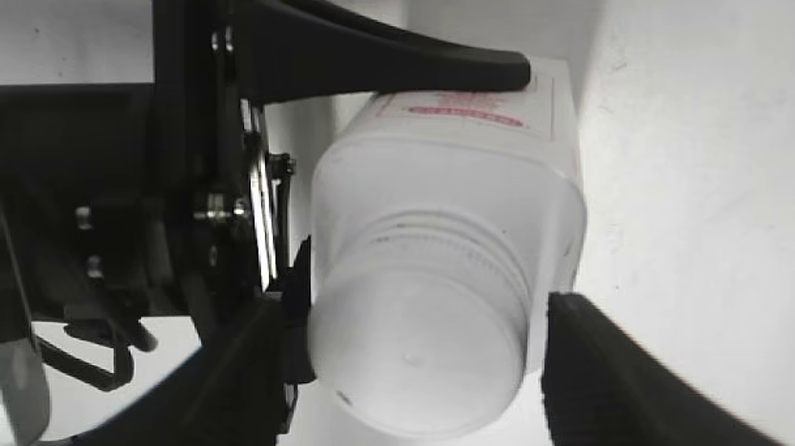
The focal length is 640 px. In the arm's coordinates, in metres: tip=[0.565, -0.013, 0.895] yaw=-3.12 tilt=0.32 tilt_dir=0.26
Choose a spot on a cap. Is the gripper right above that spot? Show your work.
Cap: at (424, 356)
Spot straight below the gripper: (414, 344)
Gap right in the image ~ 0.004 m
Gap up in the image ~ 0.001 m
Image right, in the arm's axes = (cos(yaw), sin(yaw)) = (cos(-3.12), sin(-3.12)) = (-1.000, -0.022)
Image up, in the arm's axes = (-sin(yaw), cos(yaw)) = (0.022, -1.000)
Move = gap right * image right + gap up * image up = 0.004 * (-1.000, -0.022) + 0.001 * (0.022, -1.000) = (-0.004, -0.001) m
Goal = tip + move = (0.565, -0.013) + (-0.004, -0.001) = (0.561, -0.014) m
Length of the move = sqrt((-0.004)**2 + (-0.001)**2) = 0.004 m
Lined up (within 0.02 m)? 0.004 < 0.02, so yes
